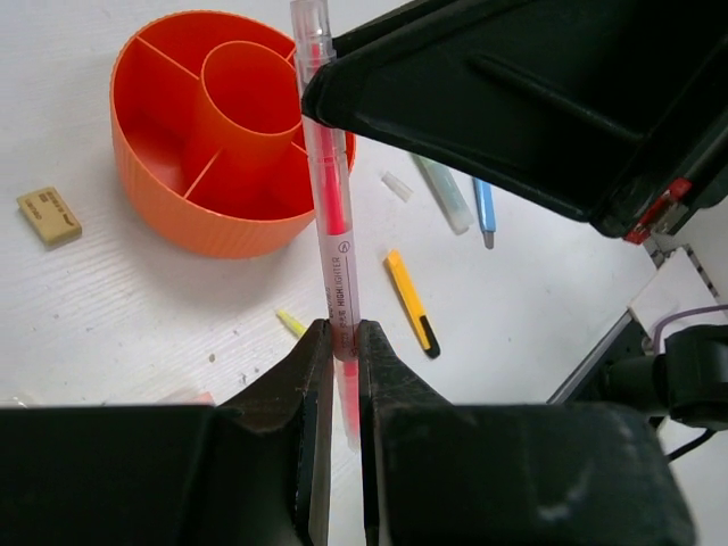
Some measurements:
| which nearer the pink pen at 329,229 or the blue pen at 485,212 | pink pen |
